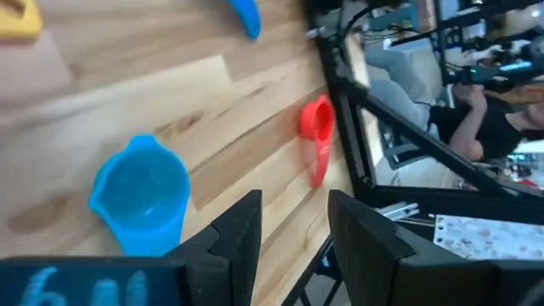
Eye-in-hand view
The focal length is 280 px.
> To close the gap between the red cup at (x=316, y=130) and the light blue cup at (x=142, y=200) by moving only the red cup at (x=316, y=130), which way should the arm slide it in the image, left or right? Format: JSON
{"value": "left"}
> With depth measured from the camera, does `depth(the red cup at (x=316, y=130)) < depth(the light blue cup at (x=142, y=200))` hold? Format: JSON
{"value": "no"}
> Which direction should the light blue cup at (x=142, y=200) be nudged, left or right, to bring it sideways toward the red cup at (x=316, y=130) in the picture? Format: JSON
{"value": "right"}
> A scanner reads this picture one horizontal line at a time, beginning with the bottom line. Which of the light blue cup at (x=142, y=200) or the red cup at (x=316, y=130) does it reach first? Format: JSON
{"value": "the light blue cup"}
> In the OpenGL convention, where the camera looks down the negative z axis, which object has a z value nearer to zero, the red cup at (x=316, y=130) or the light blue cup at (x=142, y=200)? Format: JSON
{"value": "the light blue cup"}
